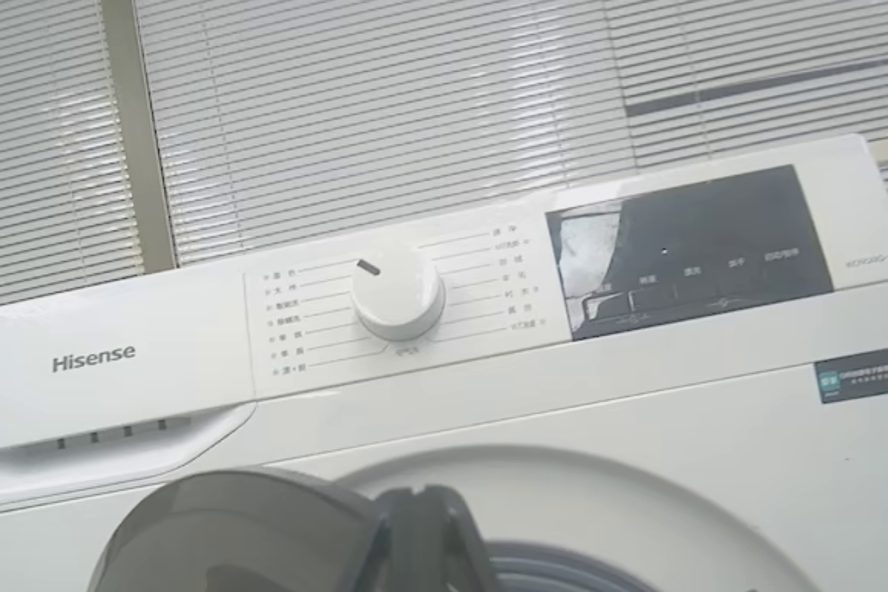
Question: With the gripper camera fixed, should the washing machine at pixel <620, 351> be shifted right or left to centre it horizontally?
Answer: Left

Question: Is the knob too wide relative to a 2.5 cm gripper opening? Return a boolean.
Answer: True

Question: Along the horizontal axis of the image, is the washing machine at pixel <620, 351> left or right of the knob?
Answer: Right

